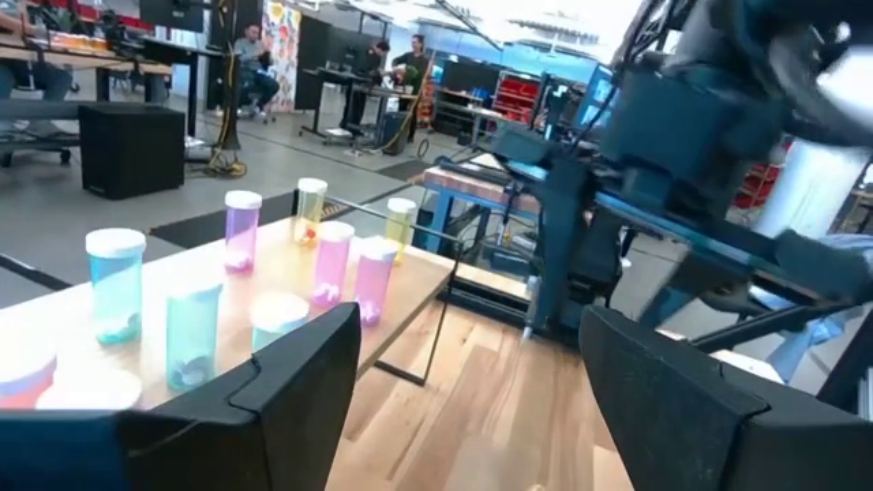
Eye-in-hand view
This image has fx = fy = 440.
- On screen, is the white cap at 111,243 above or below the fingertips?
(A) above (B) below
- A
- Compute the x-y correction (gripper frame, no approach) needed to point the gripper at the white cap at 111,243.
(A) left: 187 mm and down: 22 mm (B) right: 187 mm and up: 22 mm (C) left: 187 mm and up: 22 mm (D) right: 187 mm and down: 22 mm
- A
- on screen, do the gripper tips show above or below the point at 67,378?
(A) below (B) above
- B
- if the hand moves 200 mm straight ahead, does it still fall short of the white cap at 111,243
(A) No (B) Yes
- A
